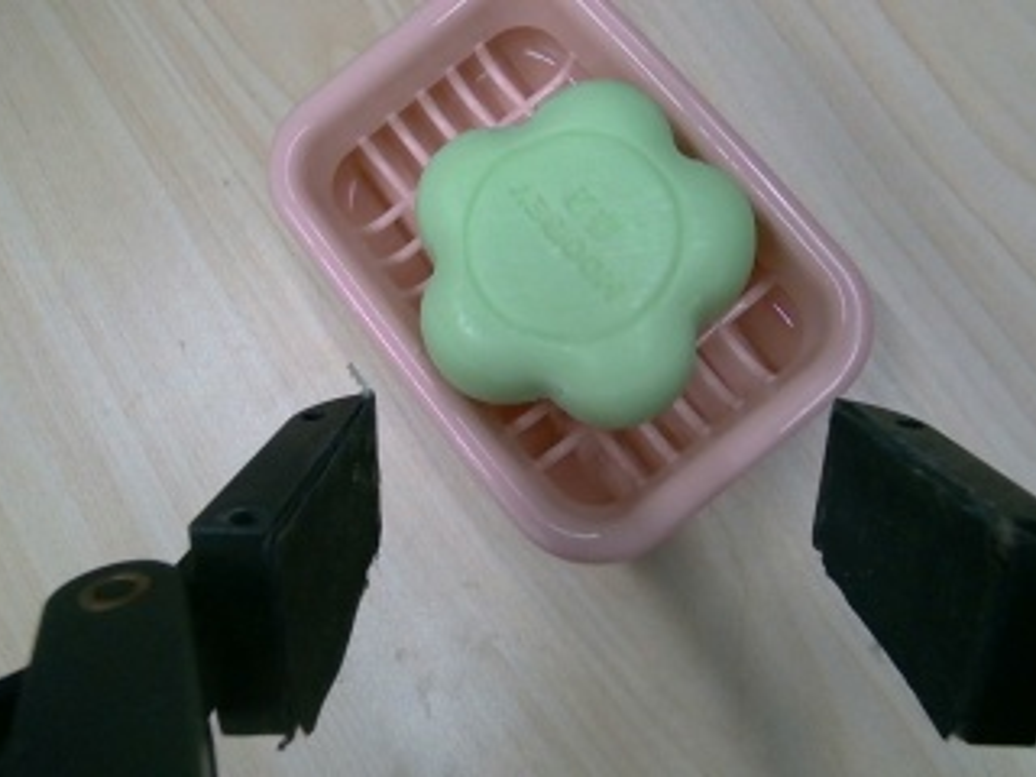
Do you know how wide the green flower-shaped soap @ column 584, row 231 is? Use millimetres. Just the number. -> 59
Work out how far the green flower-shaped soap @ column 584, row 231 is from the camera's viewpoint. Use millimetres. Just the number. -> 125
